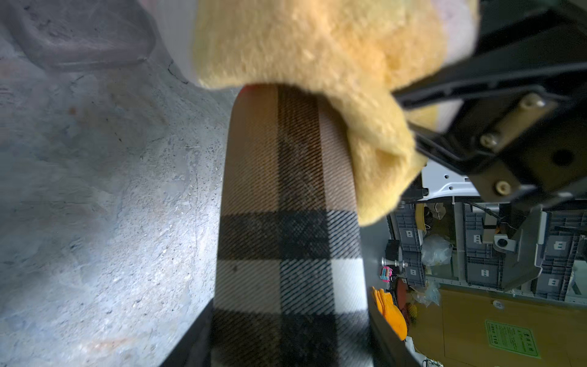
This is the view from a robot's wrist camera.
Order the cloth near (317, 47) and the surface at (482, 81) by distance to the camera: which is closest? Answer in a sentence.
The nearer one is the cloth near (317, 47).

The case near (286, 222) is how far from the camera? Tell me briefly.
Estimated at 0.072 meters.

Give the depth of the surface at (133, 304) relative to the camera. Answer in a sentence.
That's 0.152 meters.

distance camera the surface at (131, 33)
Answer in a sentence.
It's 0.139 meters away.

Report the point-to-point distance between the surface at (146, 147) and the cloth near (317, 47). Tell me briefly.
Approximately 0.163 meters.

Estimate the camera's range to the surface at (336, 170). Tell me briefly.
Somewhere near 0.080 meters.

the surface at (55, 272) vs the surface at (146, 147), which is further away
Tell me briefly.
Looks like the surface at (146, 147).

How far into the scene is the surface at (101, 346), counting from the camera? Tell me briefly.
Roughly 0.137 meters from the viewpoint.

